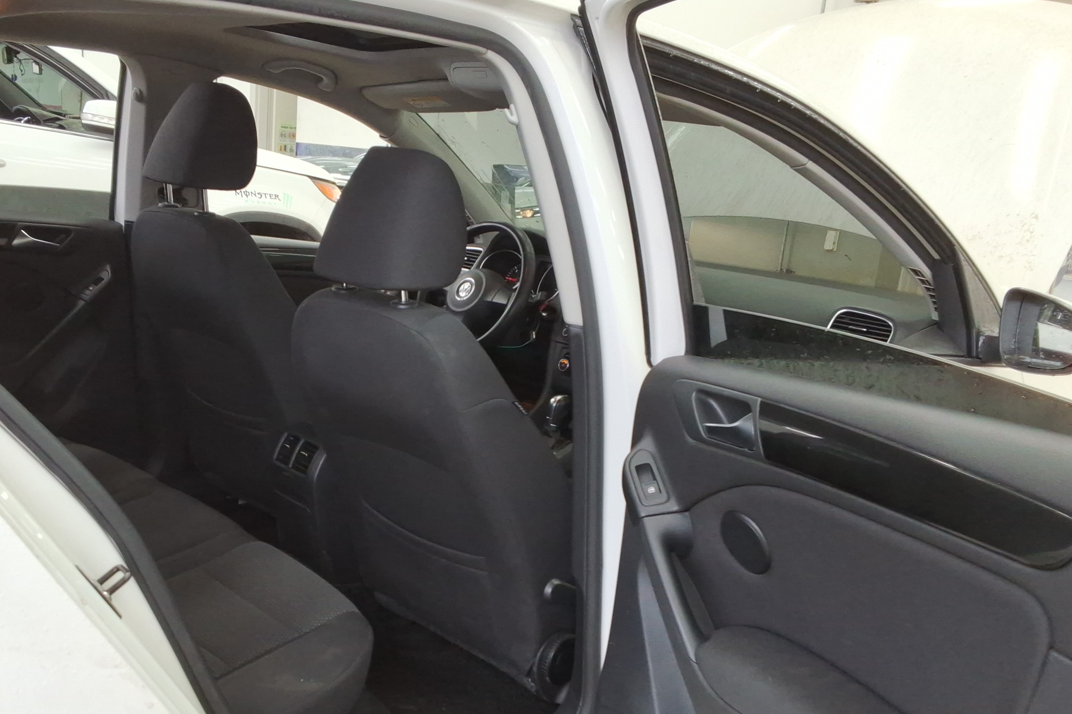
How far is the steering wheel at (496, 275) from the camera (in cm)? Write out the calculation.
Opposite edges: (515, 226), (475, 338)
True size ≈ 28.7 cm
Apparent size = sqrt((515 - 475)^2 + (338 - 226)^2) = 119 px
Focal length ≈ 1120 px
Distance from the camera = focal length * true size / apparent size = 1120 * 28.7 / 119 = 270.1 cm
